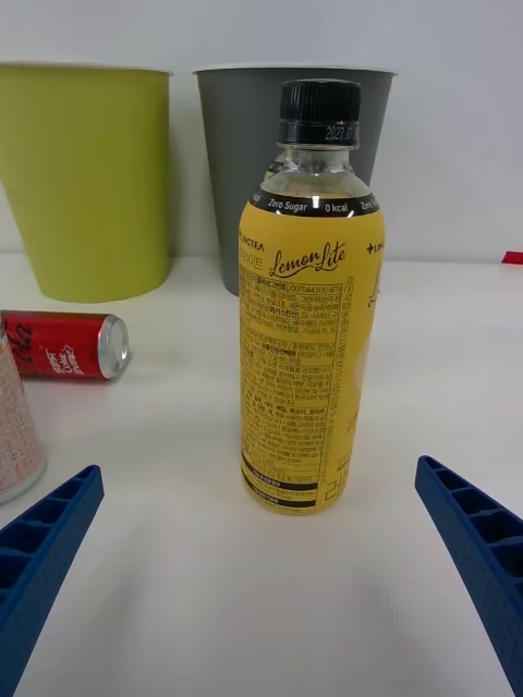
In this photo, of the gray bin at pixel [233, 163] and the orange can at pixel [16, 427], the one closer to the camera is the orange can.
The depth of the light green bin at pixel [88, 180] is 418 mm.
The distance from the light green bin at pixel [88, 180] to the red can at pixel [60, 346] is 189 mm.
Between the yellow-label plastic bottle at pixel [311, 327] and the red can at pixel [60, 346], the one lying at greater depth is the red can.
The 3D distance between the orange can at pixel [16, 427] and the gray bin at pixel [233, 163] comes to 310 mm.
